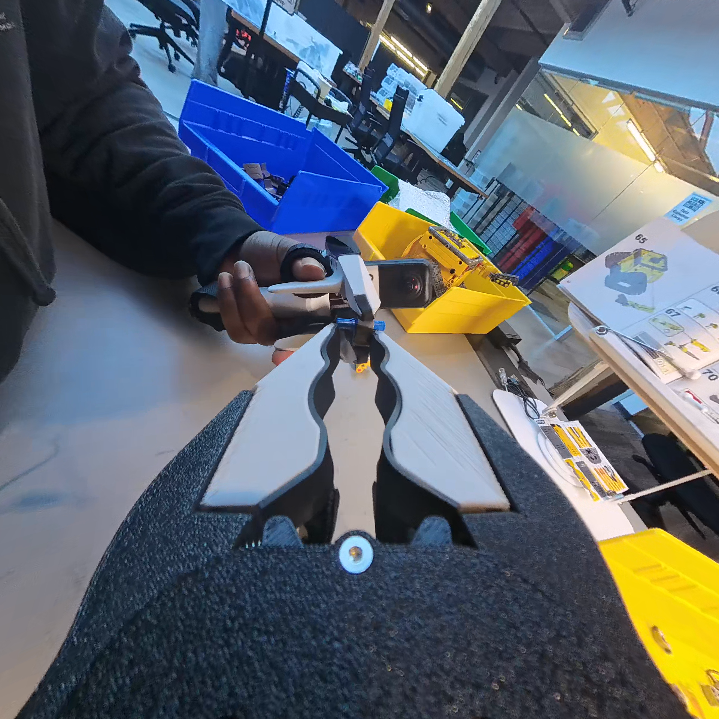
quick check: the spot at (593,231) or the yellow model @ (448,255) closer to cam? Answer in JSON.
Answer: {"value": "yellow model @ (448,255)"}
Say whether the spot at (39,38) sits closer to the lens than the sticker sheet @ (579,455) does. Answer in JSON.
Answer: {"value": true}
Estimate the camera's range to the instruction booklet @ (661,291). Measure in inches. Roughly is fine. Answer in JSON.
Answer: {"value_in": 14}
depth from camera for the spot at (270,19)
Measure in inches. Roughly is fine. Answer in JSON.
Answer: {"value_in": 79}
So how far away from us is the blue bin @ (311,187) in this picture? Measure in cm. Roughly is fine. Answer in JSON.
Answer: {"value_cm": 43}
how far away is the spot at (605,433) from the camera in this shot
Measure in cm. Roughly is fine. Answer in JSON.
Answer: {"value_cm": 256}
